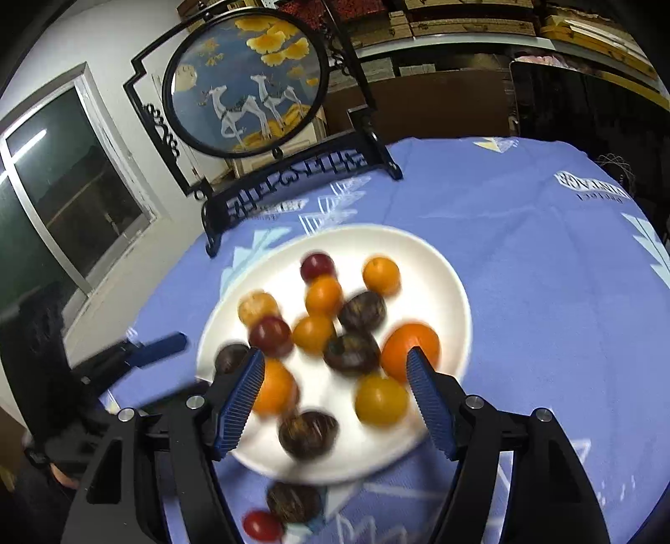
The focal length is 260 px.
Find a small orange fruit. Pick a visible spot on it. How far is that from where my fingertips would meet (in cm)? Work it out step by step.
Where the fingertips would meet: at (339, 356), depth ≈ 12.9 cm
Small orange fruit: at (380, 270), depth ≈ 22.1 cm
Forward = object depth - fingertip depth = 22.1 - 12.9 = 9.2 cm
Right of the fingertips ≈ 3.6 cm
Down from the fingertips ≈ -4.9 cm
Distance = √(forward² + right² + down²) = √(9.2² + 3.6² + (-4.9)²) = 11.0 cm
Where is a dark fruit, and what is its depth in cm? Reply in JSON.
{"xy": [308, 435], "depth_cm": 15.1}
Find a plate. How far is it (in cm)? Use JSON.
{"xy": [431, 295], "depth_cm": 21.1}
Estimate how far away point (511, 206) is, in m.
0.270
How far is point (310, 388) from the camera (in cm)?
20.4
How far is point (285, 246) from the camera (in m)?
0.304
